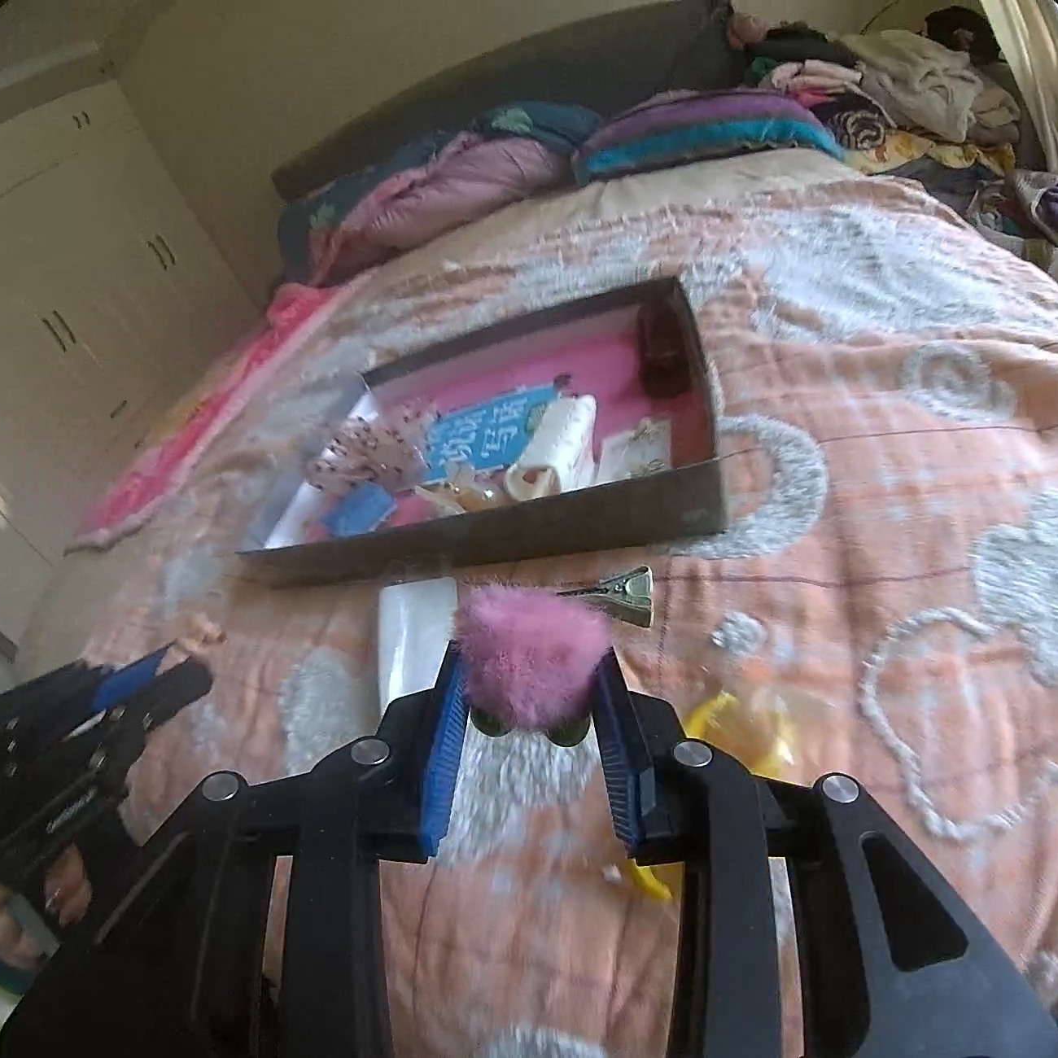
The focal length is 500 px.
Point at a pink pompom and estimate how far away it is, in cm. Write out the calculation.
Location: (531, 648)
Opposite edges: (503, 722), (546, 593)
Apparent span = √((546 − 503)² + (722 − 593)²) = 136 px
Real span ≈ 3.3 cm
Distance from the camera = focal length × real span / apparent span = 500 × 3.3 / 136 = 12.1 cm
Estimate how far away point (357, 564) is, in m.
0.267
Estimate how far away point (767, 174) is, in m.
0.620
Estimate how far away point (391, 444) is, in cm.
32.3
